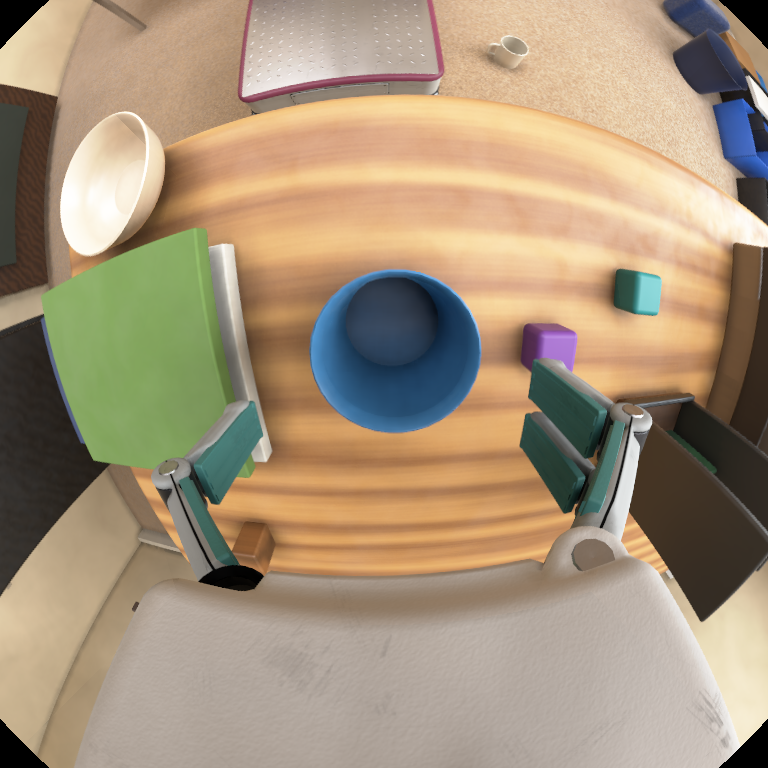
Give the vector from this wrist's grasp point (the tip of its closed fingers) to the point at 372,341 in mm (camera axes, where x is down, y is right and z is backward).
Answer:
(-43, -12, -90)

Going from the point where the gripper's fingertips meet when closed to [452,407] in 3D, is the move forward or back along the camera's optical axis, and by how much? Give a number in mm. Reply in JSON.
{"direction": "forward", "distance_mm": 19}

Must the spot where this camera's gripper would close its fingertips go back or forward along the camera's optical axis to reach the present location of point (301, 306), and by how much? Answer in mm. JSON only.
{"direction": "forward", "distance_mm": 83}

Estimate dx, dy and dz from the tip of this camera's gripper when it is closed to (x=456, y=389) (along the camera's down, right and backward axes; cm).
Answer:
(-1.0, 3.3, -2.3)

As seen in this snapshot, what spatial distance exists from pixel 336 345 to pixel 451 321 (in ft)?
0.228

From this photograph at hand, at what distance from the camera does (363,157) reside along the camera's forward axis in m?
0.170

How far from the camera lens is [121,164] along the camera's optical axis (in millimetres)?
146

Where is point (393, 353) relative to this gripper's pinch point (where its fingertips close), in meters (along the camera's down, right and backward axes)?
(-0.035, 0.003, -0.094)

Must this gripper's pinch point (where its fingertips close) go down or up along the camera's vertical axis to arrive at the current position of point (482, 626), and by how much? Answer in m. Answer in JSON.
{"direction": "down", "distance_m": 0.016}

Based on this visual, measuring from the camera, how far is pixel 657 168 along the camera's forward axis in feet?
0.494

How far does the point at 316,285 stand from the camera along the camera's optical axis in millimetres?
207

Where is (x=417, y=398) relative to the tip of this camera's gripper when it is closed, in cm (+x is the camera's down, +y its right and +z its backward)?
(-0.4, 1.5, -4.6)

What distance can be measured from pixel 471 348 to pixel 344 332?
0.097 meters

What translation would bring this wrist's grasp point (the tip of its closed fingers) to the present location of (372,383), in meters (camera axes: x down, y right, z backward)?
(-0.013, -0.011, -0.064)

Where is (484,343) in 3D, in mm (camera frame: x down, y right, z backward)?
(-31, 76, -223)

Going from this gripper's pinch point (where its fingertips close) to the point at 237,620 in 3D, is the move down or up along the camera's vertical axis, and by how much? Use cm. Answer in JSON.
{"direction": "down", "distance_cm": 1.7}

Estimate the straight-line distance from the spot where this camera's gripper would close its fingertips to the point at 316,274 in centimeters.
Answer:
12.7

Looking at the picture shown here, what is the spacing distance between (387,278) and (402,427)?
4.17 inches

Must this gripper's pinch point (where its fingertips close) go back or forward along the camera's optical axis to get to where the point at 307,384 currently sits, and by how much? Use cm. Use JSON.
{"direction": "forward", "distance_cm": 10.7}

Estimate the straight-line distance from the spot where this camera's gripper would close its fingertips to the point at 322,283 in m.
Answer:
0.123
